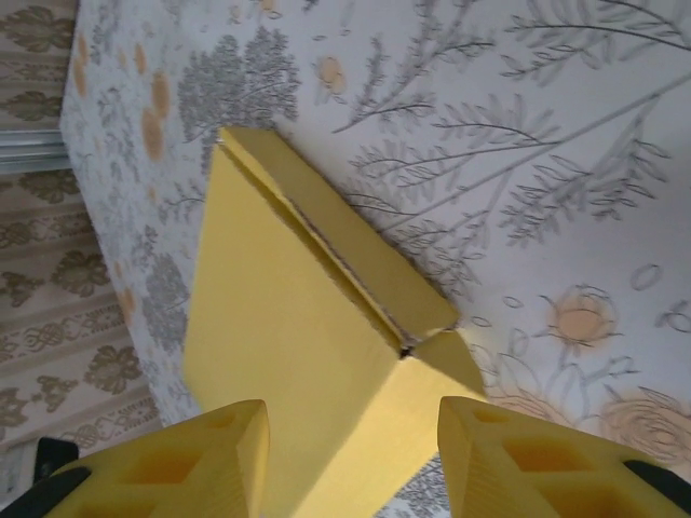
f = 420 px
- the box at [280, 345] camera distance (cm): 19.0
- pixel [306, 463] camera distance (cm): 19.6
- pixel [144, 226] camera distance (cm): 39.5
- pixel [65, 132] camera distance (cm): 52.7
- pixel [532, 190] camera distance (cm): 12.8
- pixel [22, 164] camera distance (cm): 56.3
